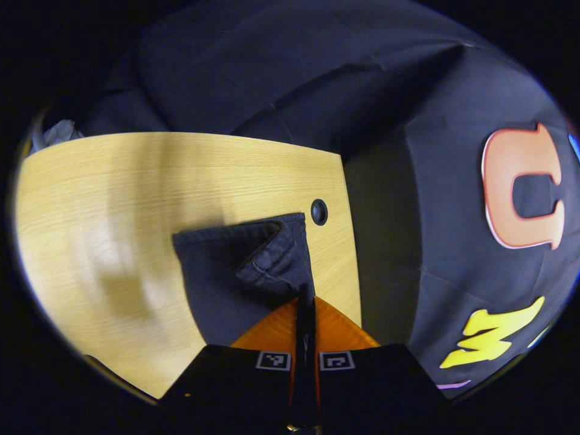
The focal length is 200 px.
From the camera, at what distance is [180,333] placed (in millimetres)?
164

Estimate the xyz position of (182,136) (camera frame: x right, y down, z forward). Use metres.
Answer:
(-0.136, -0.113, 0.194)

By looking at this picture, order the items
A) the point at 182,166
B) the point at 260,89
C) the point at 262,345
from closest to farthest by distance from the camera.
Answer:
the point at 262,345, the point at 182,166, the point at 260,89

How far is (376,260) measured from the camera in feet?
1.379

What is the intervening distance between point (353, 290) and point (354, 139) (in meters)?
0.432

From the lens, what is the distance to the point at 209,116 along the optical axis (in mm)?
451

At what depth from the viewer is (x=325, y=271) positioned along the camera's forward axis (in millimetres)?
374

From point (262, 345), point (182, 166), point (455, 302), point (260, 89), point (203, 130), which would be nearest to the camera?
point (262, 345)

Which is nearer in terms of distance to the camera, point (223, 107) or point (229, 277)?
point (229, 277)

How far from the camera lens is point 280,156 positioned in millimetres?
314

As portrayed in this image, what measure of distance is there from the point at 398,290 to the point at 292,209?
1.112 ft

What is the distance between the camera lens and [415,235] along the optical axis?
1.104 feet

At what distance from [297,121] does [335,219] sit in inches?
12.43

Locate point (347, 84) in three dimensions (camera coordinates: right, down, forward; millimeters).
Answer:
(121, -355, 334)

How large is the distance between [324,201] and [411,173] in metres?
0.194

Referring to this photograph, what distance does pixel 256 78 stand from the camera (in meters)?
0.332

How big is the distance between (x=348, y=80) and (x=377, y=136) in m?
0.173

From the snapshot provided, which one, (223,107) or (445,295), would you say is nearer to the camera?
(445,295)

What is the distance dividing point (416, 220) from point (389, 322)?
34.1 centimetres

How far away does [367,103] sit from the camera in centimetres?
33.8

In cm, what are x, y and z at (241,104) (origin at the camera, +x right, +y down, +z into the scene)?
(-13.7, -34.0, 42.2)

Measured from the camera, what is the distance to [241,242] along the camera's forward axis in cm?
21.4
